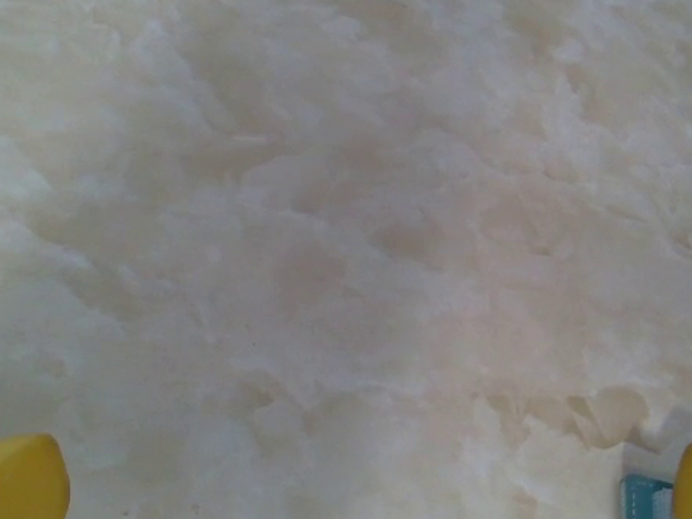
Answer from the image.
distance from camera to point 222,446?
By my estimate, point 222,446 is 8.2 in from the camera.
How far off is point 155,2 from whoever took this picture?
In camera coordinates, point 155,2 has a depth of 10.8 in.
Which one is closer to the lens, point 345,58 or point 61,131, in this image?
Weighing point 345,58 against point 61,131 for camera distance, the nearer is point 61,131.
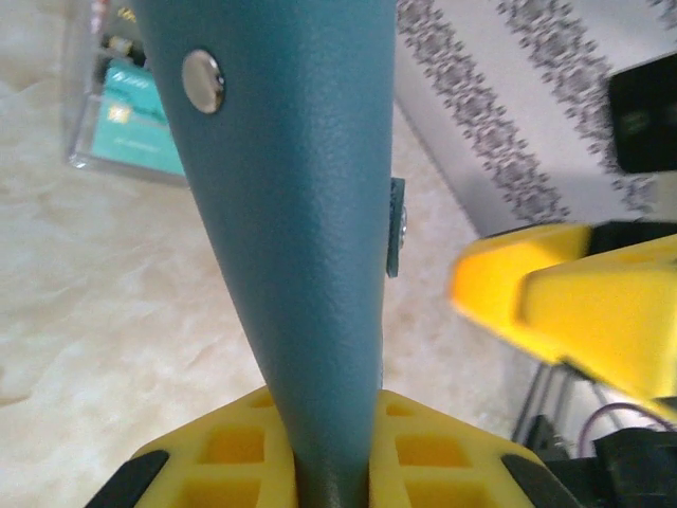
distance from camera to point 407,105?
By my estimate, point 407,105 is 27.7 in from the camera.
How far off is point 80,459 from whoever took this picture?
In camera coordinates, point 80,459 has a depth of 7.7 in.
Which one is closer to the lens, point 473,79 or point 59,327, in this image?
Weighing point 473,79 against point 59,327 for camera distance, the nearer is point 59,327.
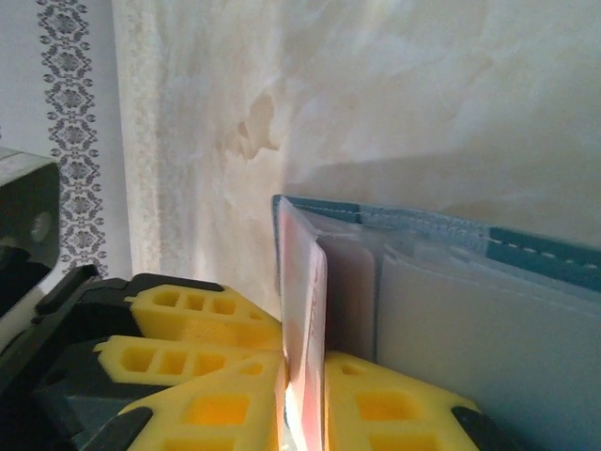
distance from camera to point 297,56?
By my estimate, point 297,56 is 5.5 in from the camera.
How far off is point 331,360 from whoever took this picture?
In camera coordinates, point 331,360 has a depth of 3.3 in.
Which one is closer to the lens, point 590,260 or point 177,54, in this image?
Weighing point 590,260 against point 177,54 for camera distance, the nearer is point 590,260.
